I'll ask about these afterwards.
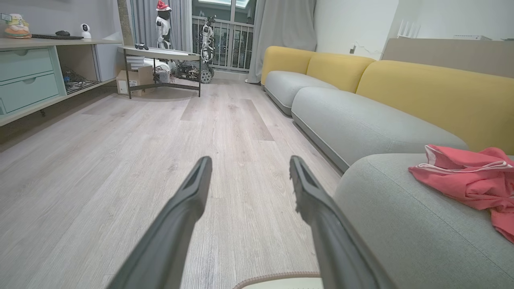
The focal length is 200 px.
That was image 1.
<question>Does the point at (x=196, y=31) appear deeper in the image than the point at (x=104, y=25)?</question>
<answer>Yes.</answer>
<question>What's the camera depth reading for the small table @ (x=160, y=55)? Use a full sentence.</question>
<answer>The camera depth at the small table @ (x=160, y=55) is 5.9 feet.</answer>
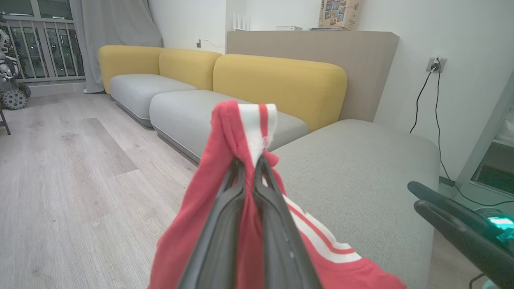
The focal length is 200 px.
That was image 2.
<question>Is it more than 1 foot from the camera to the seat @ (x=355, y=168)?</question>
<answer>Yes.</answer>
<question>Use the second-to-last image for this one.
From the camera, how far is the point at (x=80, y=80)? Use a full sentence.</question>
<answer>The z-distance from the camera to the point at (x=80, y=80) is 5.2 feet.</answer>
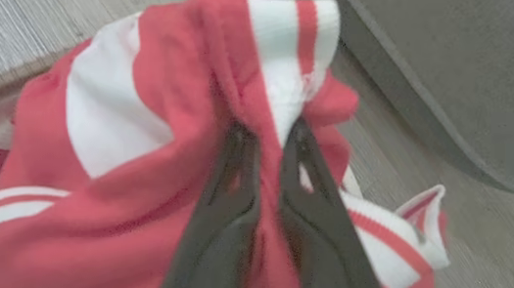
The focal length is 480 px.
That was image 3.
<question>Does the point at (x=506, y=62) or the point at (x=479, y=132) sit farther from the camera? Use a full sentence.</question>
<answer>As for the point at (x=506, y=62) and the point at (x=479, y=132), the farther away is the point at (x=479, y=132).</answer>
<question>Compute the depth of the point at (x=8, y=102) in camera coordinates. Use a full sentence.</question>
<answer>The camera is separated from the point at (x=8, y=102) by 0.8 feet.</answer>
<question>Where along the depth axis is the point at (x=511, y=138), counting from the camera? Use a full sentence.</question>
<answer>From the look of it, the point at (x=511, y=138) is 1.0 feet from the camera.</answer>
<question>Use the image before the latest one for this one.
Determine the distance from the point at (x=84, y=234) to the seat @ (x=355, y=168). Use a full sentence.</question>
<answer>Between the point at (x=84, y=234) and the seat @ (x=355, y=168), the distance is 3.4 feet.</answer>
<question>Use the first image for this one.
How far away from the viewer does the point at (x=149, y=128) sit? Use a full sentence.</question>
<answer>The distance between the camera and the point at (x=149, y=128) comes out to 4.5 feet.</answer>
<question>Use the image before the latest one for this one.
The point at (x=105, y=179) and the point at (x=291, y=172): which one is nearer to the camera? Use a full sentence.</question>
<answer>Checking the point at (x=105, y=179) against the point at (x=291, y=172), the one with less depth is the point at (x=291, y=172).</answer>
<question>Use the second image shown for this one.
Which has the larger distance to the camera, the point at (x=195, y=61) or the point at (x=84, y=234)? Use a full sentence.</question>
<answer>Given the point at (x=195, y=61) and the point at (x=84, y=234), the farther one from the lens is the point at (x=195, y=61).</answer>
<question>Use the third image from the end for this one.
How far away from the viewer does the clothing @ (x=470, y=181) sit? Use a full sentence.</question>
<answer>From where the picture was taken, the clothing @ (x=470, y=181) is about 1.3 feet away.</answer>
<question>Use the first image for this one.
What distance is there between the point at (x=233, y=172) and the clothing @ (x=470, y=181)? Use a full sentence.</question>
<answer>The Euclidean distance from the point at (x=233, y=172) to the clothing @ (x=470, y=181) measures 2.8 feet.</answer>
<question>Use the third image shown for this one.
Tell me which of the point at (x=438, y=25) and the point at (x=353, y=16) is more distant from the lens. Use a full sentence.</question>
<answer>Of the point at (x=438, y=25) and the point at (x=353, y=16), the one with the larger depth is the point at (x=353, y=16).</answer>
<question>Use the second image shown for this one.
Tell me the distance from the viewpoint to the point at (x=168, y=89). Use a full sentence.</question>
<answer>The range from the camera to the point at (x=168, y=89) is 5.3 feet.</answer>
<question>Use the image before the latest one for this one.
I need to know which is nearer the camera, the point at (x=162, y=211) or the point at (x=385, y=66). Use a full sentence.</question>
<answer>Between the point at (x=162, y=211) and the point at (x=385, y=66), the one that comes first in depth is the point at (x=162, y=211).</answer>
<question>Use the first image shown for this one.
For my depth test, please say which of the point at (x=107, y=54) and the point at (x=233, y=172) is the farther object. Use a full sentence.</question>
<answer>Out of the point at (x=107, y=54) and the point at (x=233, y=172), the one further from the camera is the point at (x=107, y=54).</answer>
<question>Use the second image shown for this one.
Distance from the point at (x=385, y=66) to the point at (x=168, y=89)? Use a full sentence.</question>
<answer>The Euclidean distance from the point at (x=168, y=89) to the point at (x=385, y=66) measures 5.2 feet.</answer>
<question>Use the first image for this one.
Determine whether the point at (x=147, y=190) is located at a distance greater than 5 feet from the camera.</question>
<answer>No.</answer>
